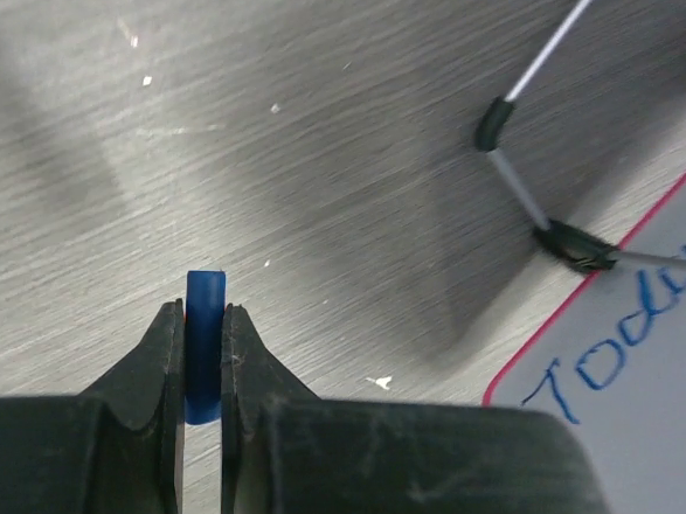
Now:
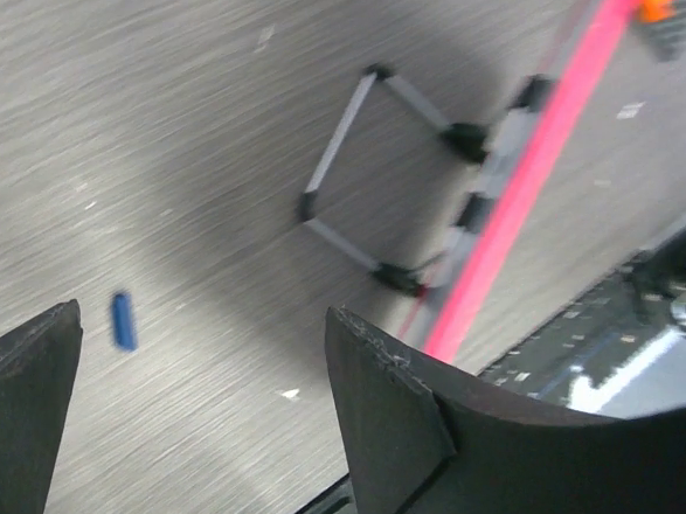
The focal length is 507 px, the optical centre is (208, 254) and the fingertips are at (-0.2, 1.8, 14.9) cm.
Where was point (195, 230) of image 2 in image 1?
[315, 145]
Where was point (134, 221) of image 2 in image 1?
[221, 118]
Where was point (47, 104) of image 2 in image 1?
out of view
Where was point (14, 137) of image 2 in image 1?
out of view
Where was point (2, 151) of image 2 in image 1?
out of view
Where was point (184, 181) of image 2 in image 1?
[313, 55]
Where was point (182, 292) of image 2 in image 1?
[277, 241]
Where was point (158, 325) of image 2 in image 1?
[235, 286]
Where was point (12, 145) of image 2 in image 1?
out of view
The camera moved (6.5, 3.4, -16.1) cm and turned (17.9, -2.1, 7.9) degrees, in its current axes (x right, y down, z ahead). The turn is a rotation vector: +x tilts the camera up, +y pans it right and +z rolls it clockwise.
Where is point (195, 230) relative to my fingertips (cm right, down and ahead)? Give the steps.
Match in image 1: (315, 145)
Lens distortion: small
Corrected for the turn = (315, 145) rotated by (-17.9, 2.1, -7.9) degrees = (327, 290)
Shift in x = 327 - 195 = 132 px
Pixels from centre = 327 - 208 = 119 px
Depth = (focal length * move right - pixels from centre * move ahead) / shift = (507 * 6.5 - 119 * (-16.1)) / 132 = (3295.5 - (-1915.9)) / 132 = 5211.4 / 132 = 39.5 cm
Right of the camera = (x - centre x) * depth / focal length = (195 - 208) * 39.5 / 507 = -1.0 cm
Down from the camera = (y - centre y) * depth / focal length = (230 - 254) * 39.5 / 507 = -1.9 cm
Offset = (right, down, depth) - fingertips = (-1.0, -1.9, 39.5) - (-0.2, 1.8, 14.9) = (-0.8, -3.7, 24.6) cm
Would the fingertips close on that exact spot? no
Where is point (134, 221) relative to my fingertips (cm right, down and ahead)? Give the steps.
Match in image 1: (221, 118)
Lens distortion: small
Corrected for the turn = (221, 118) rotated by (-17.9, 2.1, -7.9) degrees = (232, 277)
Shift in x = 232 - 134 = 98 px
Pixels from centre = 232 - 208 = 24 px
Depth = (focal length * move right - pixels from centre * move ahead) / shift = (507 * 6.5 - 24 * (-16.1)) / 98 = (3295.5 - (-386.4)) / 98 = 3681.9 / 98 = 37.6 cm
Right of the camera = (x - centre x) * depth / focal length = (134 - 208) * 37.6 / 507 = -5.5 cm
Down from the camera = (y - centre y) * depth / focal length = (221 - 254) * 37.6 / 507 = -2.4 cm
Offset = (right, down, depth) - fingertips = (-5.5, -2.4, 37.6) - (-0.2, 1.8, 14.9) = (-5.3, -4.2, 22.7) cm
Would the fingertips close on that exact spot? no
